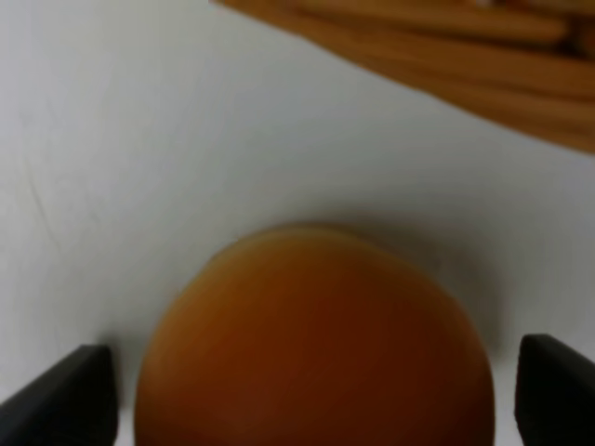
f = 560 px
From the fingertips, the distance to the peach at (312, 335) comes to 0.04 meters.
